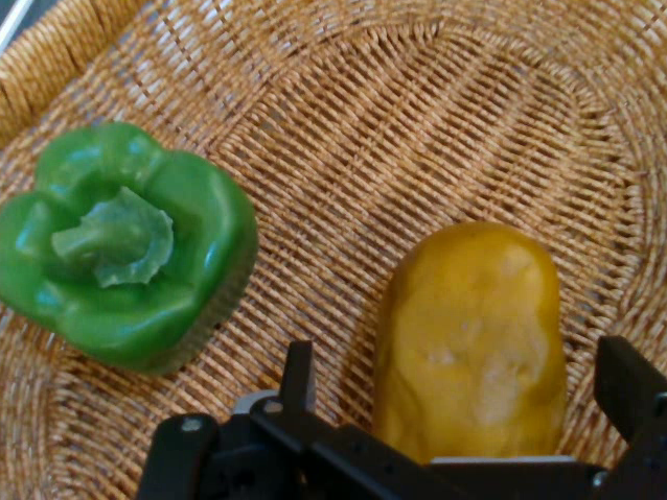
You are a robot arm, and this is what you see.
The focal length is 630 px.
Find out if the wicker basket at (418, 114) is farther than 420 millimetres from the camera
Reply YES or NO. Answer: NO
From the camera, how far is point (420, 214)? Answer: ~259 millimetres
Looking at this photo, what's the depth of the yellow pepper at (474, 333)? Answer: ~187 millimetres
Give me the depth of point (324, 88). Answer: ~285 millimetres
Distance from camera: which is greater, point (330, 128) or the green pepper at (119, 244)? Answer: Point (330, 128)
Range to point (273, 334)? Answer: ~244 millimetres
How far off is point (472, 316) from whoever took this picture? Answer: ~190 millimetres
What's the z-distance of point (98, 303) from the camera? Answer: ~175 millimetres
